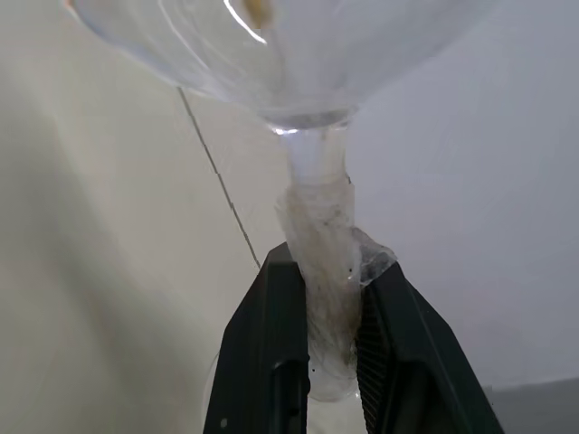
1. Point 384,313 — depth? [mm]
Around 64mm.
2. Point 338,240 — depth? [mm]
Around 70mm.
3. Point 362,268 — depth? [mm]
Around 71mm.
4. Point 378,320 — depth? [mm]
Around 64mm.
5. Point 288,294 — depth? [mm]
Around 66mm.
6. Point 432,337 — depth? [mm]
Around 63mm.
